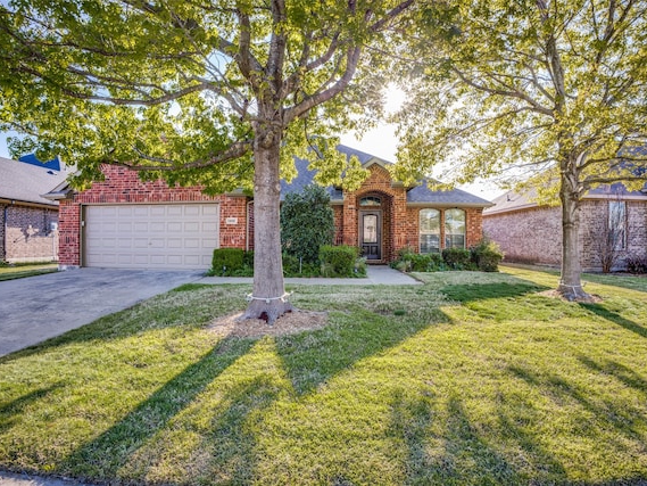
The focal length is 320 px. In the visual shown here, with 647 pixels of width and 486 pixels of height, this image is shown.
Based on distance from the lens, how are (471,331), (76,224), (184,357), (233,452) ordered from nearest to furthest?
1. (233,452)
2. (184,357)
3. (471,331)
4. (76,224)

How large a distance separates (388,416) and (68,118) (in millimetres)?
6390

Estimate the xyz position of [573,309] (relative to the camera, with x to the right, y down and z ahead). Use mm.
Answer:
(5027, 1323, 6279)

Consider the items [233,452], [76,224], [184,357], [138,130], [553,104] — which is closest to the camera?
[233,452]

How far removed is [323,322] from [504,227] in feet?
57.2

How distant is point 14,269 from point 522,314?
18.1 meters

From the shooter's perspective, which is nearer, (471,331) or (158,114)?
(471,331)

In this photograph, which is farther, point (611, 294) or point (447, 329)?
point (611, 294)

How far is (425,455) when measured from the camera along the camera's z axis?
2252 millimetres

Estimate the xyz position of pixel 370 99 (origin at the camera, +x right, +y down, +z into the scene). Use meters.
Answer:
(0.93, -2.84, 6.28)

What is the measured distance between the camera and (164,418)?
272 centimetres

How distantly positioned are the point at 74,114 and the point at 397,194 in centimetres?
1041

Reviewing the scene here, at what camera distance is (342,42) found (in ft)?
15.0

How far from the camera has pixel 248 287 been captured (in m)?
8.24

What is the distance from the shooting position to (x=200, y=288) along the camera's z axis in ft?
27.5

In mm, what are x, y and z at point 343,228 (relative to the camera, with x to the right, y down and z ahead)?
(831, -600, 12798)

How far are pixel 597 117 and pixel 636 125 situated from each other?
24.5 inches

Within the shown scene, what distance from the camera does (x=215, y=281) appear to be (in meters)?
9.46

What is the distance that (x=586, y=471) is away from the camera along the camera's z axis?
2.12 m

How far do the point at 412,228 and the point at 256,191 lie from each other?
9.74 meters

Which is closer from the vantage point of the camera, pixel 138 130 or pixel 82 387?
pixel 82 387

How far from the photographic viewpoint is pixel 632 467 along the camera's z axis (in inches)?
84.8

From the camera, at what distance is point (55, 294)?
7860 millimetres
